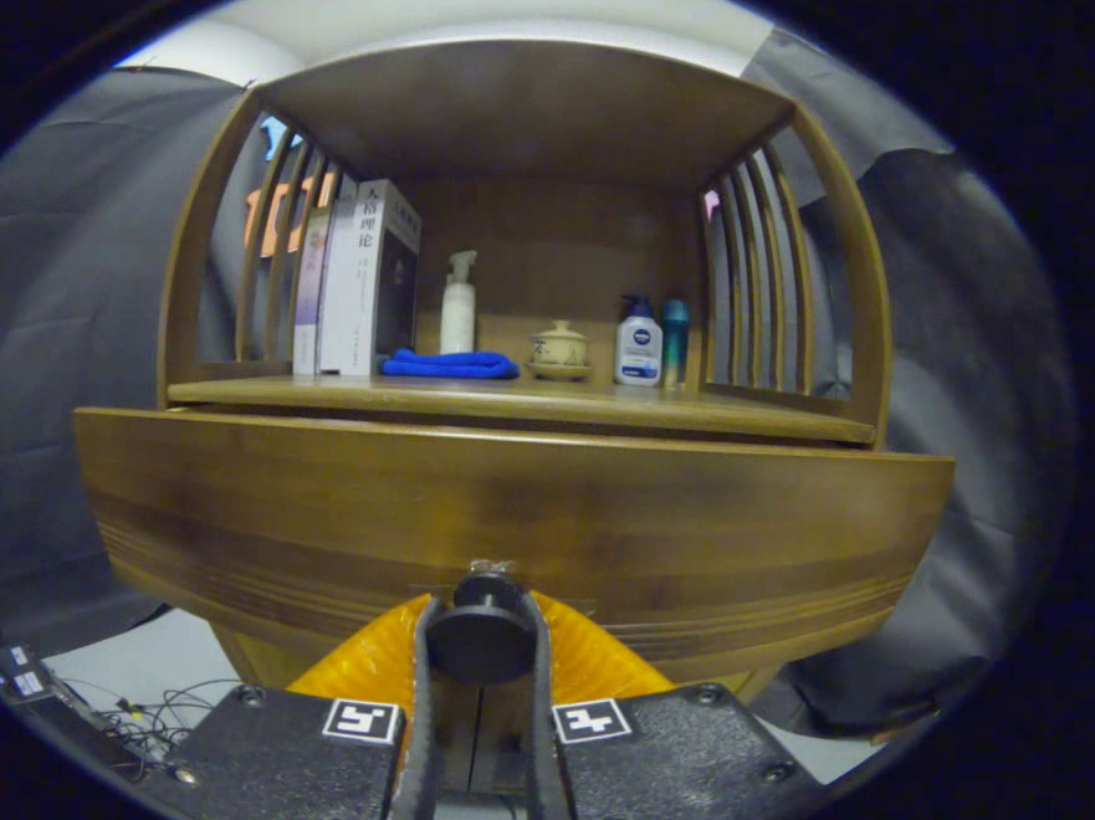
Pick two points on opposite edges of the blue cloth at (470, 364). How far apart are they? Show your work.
Actual span ≈ 14.2 cm
Edges: (386, 362), (517, 366)
Span in pixels = √((517 − 386)² + (366 − 362)²) = 131 px
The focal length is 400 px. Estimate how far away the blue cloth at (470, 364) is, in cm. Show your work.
Distance from the camera = focal length × actual span / span in pixels = 400 × 14.2 / 131 = 43.4 cm
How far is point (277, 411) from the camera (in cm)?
23.2
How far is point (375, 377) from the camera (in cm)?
39.2
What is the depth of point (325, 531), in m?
0.147
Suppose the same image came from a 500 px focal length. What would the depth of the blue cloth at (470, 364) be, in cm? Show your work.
Distance from the camera = focal length × actual span / span in pixels = 500 × 14.2 / 131 = 54.2 cm
